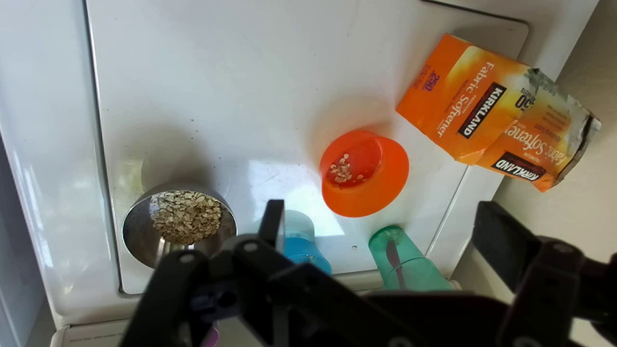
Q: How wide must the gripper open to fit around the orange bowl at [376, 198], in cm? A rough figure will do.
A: 11 cm
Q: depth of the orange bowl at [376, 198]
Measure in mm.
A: 476 mm
